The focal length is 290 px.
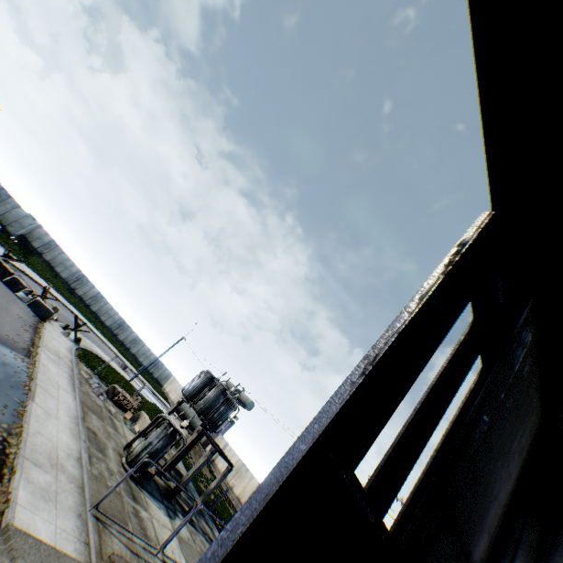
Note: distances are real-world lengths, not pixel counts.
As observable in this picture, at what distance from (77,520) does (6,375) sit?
22.6 feet

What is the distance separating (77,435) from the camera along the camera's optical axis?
516 inches

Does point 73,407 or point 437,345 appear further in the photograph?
point 73,407

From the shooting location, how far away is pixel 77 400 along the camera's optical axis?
16.1m

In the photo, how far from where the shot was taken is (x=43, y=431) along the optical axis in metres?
10.9

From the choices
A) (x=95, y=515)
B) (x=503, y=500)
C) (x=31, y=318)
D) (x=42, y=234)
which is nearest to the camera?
(x=503, y=500)

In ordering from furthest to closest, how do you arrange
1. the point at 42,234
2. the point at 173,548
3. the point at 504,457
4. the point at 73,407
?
the point at 42,234 > the point at 73,407 > the point at 173,548 > the point at 504,457

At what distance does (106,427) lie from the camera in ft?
55.9

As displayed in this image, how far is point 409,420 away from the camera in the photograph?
5090 mm

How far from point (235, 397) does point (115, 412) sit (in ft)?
28.0

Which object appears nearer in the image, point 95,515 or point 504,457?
point 504,457

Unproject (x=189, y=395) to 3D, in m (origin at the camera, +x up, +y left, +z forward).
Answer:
(-9.18, 7.38, 23.69)

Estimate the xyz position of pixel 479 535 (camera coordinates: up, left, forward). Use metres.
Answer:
(-5.24, -4.08, 6.07)

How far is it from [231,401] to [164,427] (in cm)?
699

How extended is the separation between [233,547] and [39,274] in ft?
148

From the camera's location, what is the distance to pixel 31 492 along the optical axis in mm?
8188

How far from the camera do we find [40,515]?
25.7 ft

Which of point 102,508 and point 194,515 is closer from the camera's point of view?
point 102,508

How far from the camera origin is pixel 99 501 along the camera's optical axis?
996 cm

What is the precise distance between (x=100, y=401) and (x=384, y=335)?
2163 centimetres

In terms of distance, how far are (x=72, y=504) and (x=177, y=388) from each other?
5275 cm

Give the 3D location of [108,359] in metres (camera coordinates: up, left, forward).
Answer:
(-8.95, 19.87, 33.65)

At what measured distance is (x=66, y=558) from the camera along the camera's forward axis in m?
7.41
